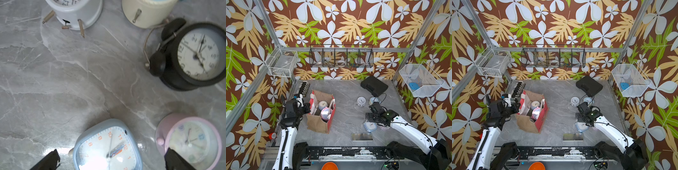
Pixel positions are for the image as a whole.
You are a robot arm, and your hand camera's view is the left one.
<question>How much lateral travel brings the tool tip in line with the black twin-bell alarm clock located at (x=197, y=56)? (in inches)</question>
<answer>right: 4.9 in</answer>
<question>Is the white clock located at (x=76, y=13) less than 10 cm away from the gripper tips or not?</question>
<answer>nope</answer>
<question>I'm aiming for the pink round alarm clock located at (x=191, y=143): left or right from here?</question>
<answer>right</answer>
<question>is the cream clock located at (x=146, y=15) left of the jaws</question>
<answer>nope</answer>
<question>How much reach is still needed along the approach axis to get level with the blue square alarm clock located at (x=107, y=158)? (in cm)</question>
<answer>around 4.4 cm</answer>
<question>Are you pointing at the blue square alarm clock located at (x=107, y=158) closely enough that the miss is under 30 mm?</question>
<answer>nope</answer>
